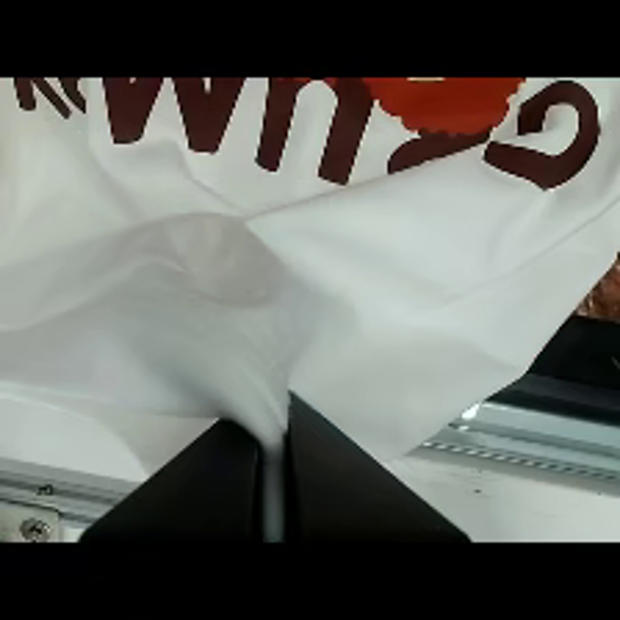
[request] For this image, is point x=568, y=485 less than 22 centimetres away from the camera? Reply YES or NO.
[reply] NO
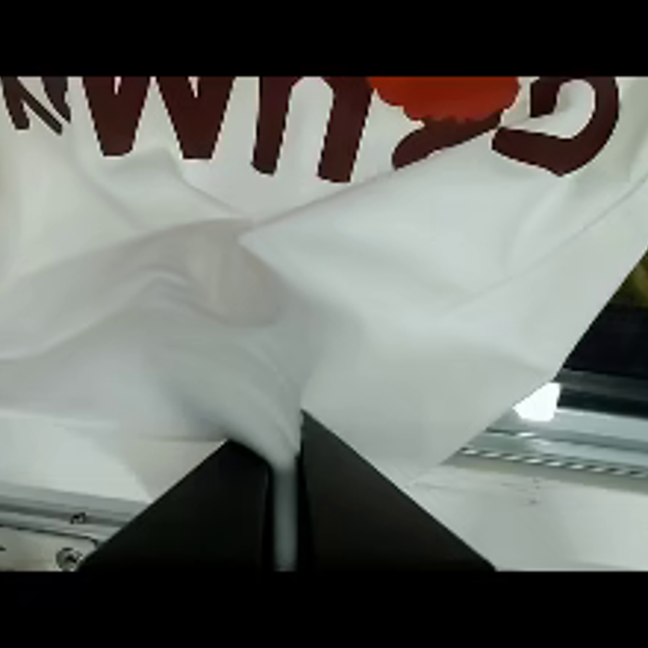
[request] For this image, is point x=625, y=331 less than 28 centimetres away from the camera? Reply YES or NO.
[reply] NO
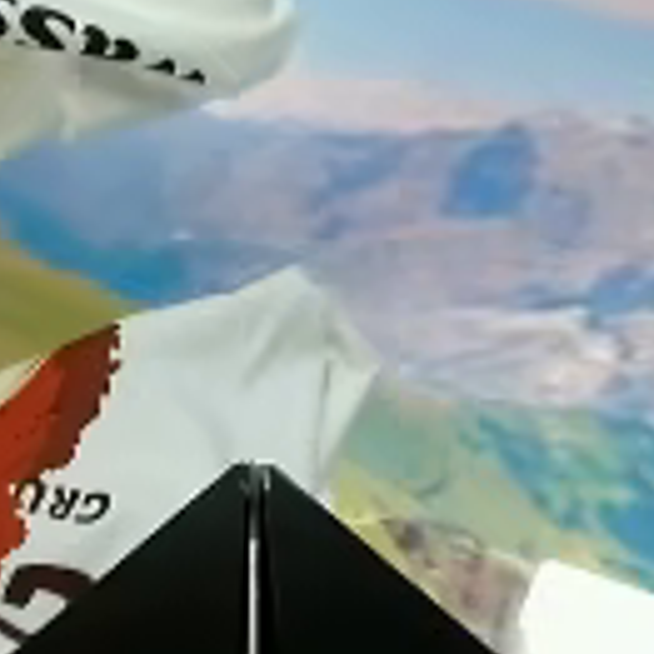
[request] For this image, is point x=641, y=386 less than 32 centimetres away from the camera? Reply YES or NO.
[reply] NO
